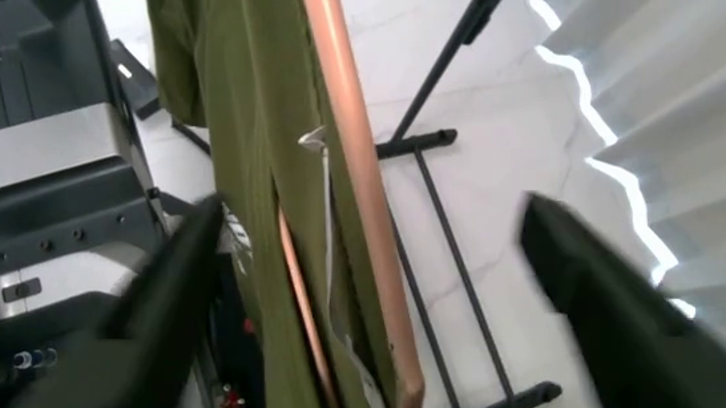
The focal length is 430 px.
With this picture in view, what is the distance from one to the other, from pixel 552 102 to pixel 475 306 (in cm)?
70.9

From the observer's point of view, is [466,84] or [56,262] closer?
[56,262]

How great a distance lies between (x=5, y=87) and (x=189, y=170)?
710mm

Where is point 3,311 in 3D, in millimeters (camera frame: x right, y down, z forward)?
(-262, 78, 293)

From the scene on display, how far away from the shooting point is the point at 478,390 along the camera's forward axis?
1.048m

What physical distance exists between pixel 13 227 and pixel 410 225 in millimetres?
915

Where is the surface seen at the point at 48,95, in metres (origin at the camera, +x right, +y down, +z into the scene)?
(-0.257, -0.089, 0.338)

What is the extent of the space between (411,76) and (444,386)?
866 millimetres

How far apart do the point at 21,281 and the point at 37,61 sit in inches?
7.12

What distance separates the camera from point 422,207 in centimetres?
116.8

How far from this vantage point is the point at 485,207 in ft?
3.977

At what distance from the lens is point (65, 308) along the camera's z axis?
0.307 metres

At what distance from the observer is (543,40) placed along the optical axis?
4.733 feet

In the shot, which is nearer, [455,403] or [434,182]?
[455,403]

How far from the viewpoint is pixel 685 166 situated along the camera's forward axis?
1.189 meters

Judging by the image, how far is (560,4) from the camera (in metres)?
1.432

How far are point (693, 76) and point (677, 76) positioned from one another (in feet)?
0.134

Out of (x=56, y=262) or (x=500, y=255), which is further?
(x=500, y=255)

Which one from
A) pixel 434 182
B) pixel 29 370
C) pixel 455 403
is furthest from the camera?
pixel 434 182

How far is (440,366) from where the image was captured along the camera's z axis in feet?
3.419

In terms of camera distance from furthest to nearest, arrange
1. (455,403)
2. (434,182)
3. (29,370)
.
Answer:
(434,182) → (455,403) → (29,370)

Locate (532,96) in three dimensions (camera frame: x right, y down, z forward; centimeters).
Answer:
(52.9, -33.6, 137.3)

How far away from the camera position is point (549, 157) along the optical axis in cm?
131.3
